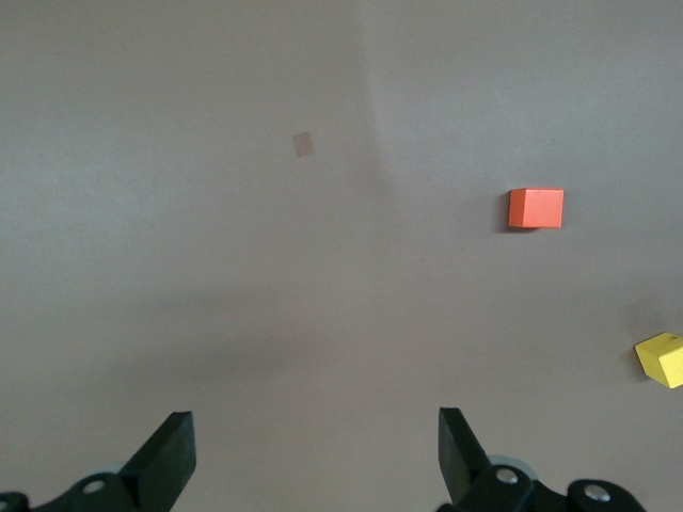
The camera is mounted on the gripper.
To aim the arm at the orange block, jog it 24.6 cm to the right and 9.8 cm up.
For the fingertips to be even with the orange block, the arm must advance 35.8 cm.
